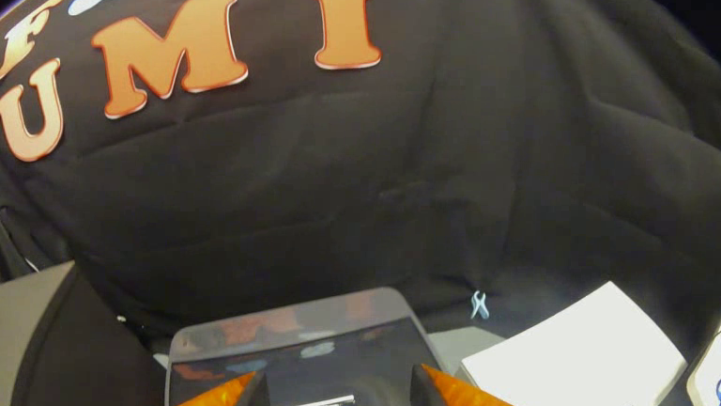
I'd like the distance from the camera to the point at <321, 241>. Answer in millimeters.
Close to 906 millimeters.
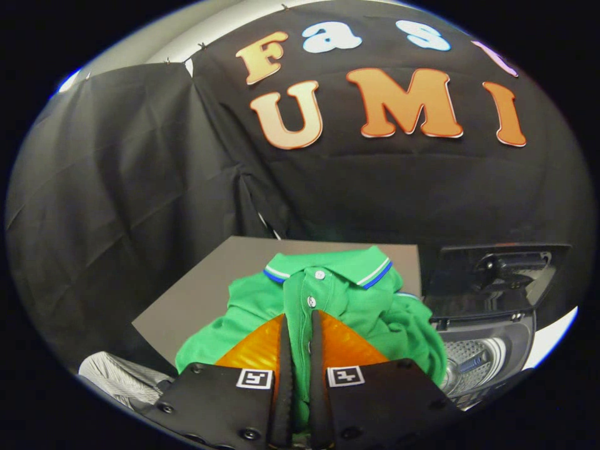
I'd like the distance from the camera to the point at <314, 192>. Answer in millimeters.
Close to 900 millimeters.
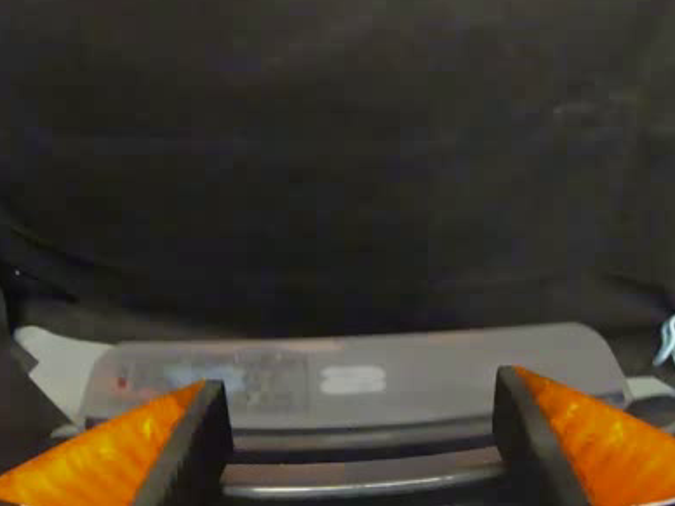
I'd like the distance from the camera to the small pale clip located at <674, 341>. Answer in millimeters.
Close to 1113 millimeters.
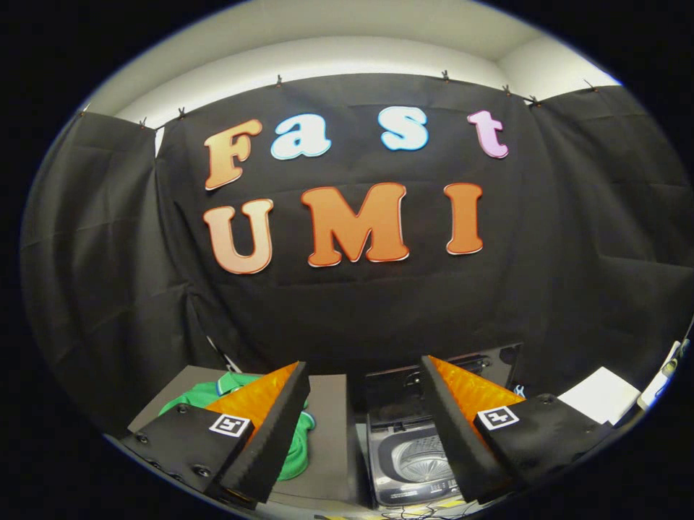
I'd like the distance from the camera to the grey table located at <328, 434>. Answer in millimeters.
Close to 263 millimeters.
